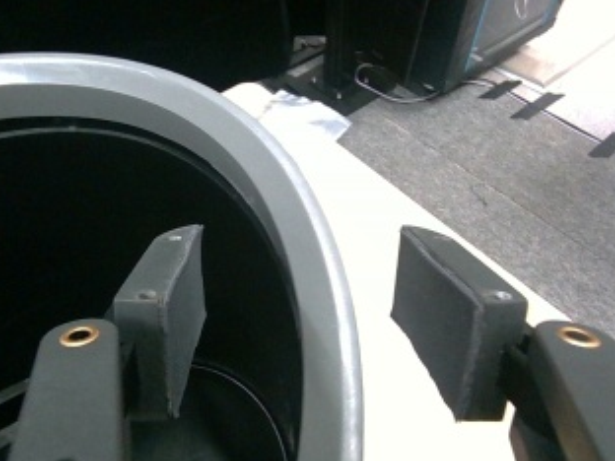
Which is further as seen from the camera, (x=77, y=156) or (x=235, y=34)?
(x=235, y=34)

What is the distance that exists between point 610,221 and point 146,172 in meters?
1.40

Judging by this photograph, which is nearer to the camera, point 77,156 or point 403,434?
point 77,156

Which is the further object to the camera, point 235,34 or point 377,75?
point 377,75

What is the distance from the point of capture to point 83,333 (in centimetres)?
6.5

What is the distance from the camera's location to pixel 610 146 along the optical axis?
1423 mm

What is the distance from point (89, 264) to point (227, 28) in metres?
1.28

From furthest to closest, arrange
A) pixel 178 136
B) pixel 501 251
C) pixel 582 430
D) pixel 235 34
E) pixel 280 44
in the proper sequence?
pixel 280 44 → pixel 235 34 → pixel 501 251 → pixel 178 136 → pixel 582 430

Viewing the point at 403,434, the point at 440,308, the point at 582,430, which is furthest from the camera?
the point at 403,434

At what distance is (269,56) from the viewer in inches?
58.48

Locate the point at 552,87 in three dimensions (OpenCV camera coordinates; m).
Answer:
(0.862, -0.506, 1.603)

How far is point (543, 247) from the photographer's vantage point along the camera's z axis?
120.9 centimetres

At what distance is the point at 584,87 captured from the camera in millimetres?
1598

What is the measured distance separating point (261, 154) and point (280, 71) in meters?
1.54

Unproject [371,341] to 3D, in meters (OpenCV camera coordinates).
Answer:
(0.055, 0.098, 0.383)

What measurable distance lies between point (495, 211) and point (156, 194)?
49.35 inches

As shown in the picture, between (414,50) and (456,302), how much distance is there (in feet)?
4.88

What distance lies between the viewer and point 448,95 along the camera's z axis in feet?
5.23

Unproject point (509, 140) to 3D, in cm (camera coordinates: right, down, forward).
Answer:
(64.7, -29.0, 145.1)

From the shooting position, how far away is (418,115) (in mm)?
1537

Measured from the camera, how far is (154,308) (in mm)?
68

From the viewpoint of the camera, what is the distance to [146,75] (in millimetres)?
159

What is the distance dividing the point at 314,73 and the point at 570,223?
3.328ft
